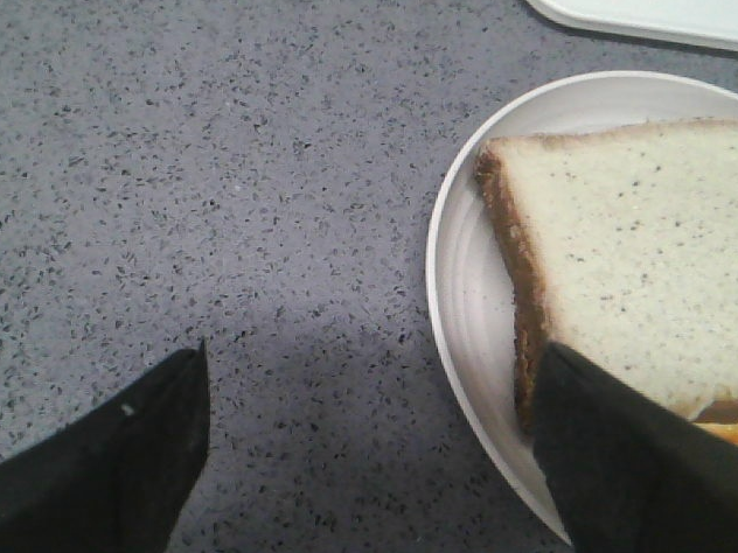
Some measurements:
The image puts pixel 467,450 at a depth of 200 mm.
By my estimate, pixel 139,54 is 240 mm from the camera.
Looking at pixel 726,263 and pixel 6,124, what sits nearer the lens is pixel 726,263.
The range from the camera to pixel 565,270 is 179 mm.
